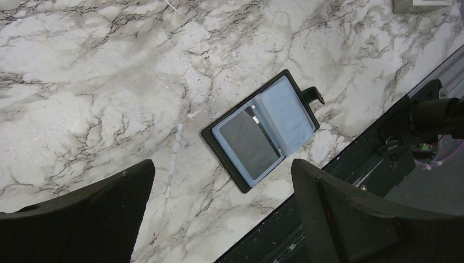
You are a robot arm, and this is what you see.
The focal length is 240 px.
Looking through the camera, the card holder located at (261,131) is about 32.0 cm away.
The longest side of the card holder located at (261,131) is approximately 16.9 cm.
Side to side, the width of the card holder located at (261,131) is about 9.9 cm.
